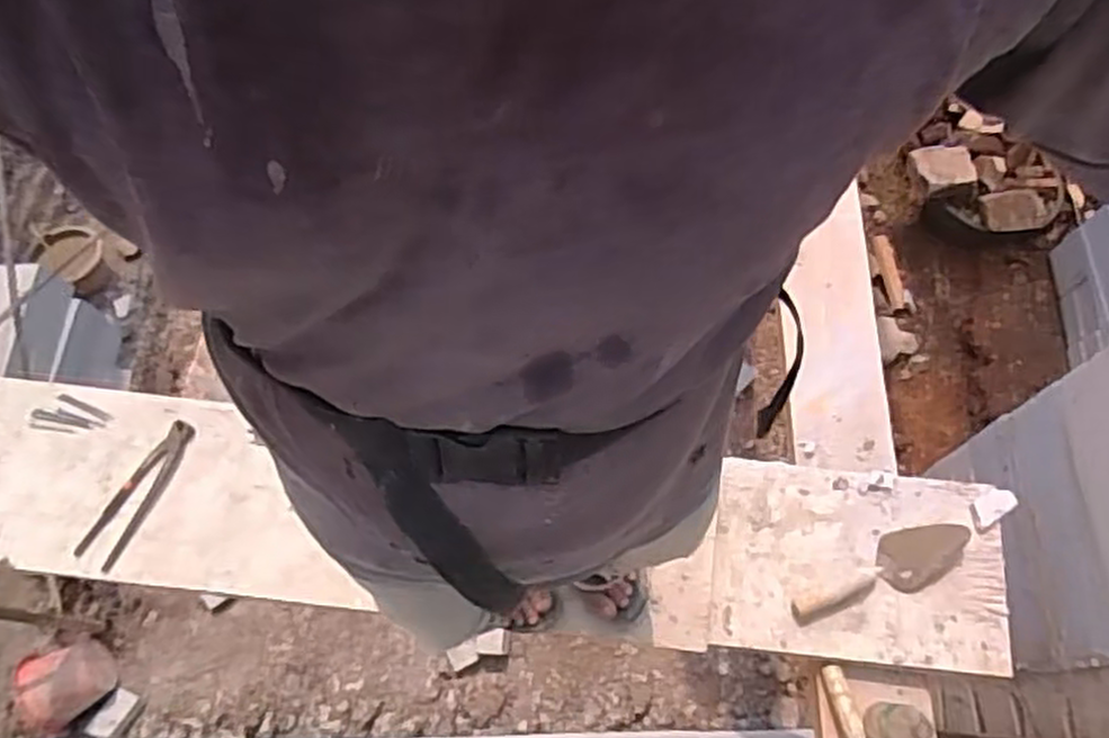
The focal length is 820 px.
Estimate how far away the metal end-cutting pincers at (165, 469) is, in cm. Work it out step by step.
Edge pixels: (178, 418), (80, 558)
Real span ~ 27.9 cm
Span in pixels = sqrt((178 - 80)**2 + (558 - 418)**2) = 171 px
Depth = focal length * real span / span in pixels = 820 * 27.9 / 171 = 133.8 cm
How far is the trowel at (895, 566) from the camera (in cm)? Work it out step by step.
Edge pixels: (792, 600), (964, 549)
Real span ~ 30.4 cm
Span in pixels = sqrt((964 - 792)**2 + (600 - 549)**2) = 179 px
Depth = focal length * real span / span in pixels = 820 * 30.4 / 179 = 139.3 cm
